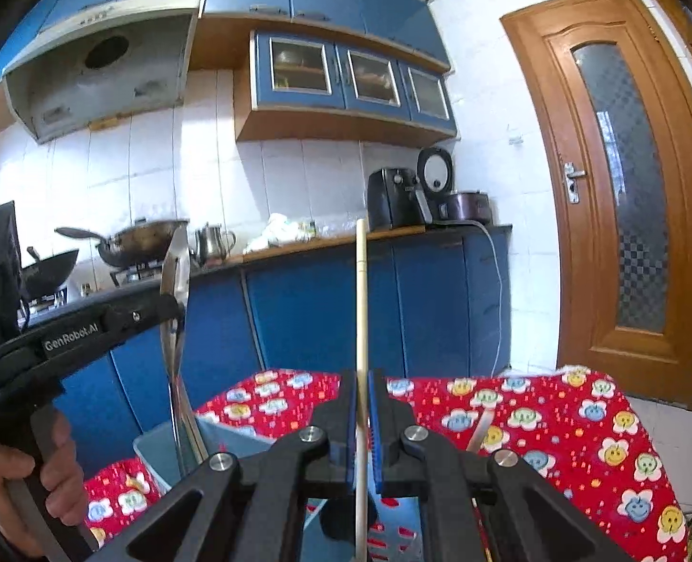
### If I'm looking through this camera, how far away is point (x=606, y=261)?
86.6 cm

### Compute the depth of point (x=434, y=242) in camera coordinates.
101.7 cm

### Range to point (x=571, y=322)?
103.7 cm

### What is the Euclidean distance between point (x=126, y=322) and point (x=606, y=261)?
142.5 cm

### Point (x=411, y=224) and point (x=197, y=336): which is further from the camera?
point (x=411, y=224)

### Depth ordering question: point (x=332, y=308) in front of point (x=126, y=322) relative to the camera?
no

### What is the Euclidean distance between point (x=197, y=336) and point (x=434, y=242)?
82.2 cm

